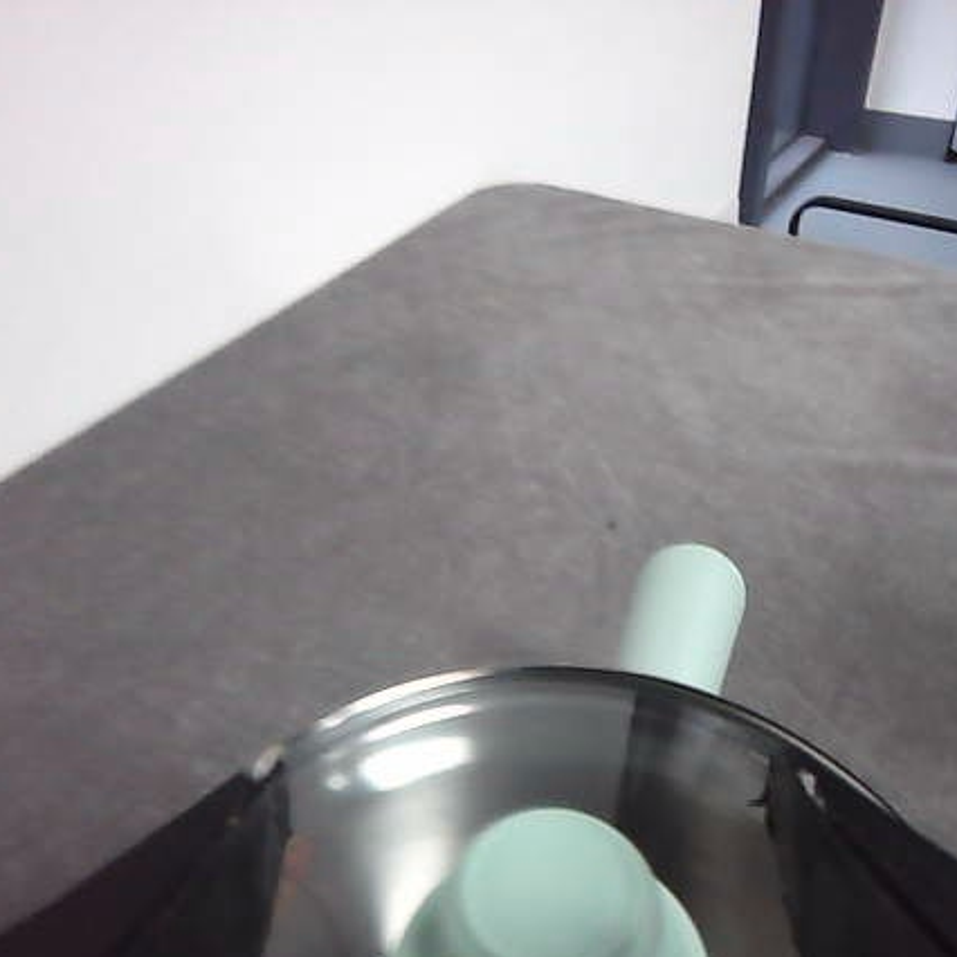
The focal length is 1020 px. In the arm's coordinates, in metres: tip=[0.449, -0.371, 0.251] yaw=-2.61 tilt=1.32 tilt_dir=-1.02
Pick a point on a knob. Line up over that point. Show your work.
Knob: at (551, 937)
Going straight down, the gripper lands at: (552, 934)
Gap right in the picture ≈ -0.001 m
Gap up in the picture ≈ -0.001 m
Picture right, in the arm's axes = (cos(yaw), sin(yaw)) = (cos(-2.61), sin(-2.61)) = (-0.862, -0.507)
Picture up, in the arm's axes = (-sin(yaw), cos(yaw)) = (0.507, -0.862)
Move = gap right × picture right + gap up × picture up = -0.001 × (-0.862, -0.507) + (-0.001) × (0.507, -0.862) = (0.000, 0.001) m
Target = tip + move = (0.449, -0.371) + (0.000, 0.001) = (0.449, -0.370) m
Length of the move = √(0.000² + 0.001²) = 0.001 m
Lined up to begin with (within 0.02 m)? 0.001 < 0.02, so yes
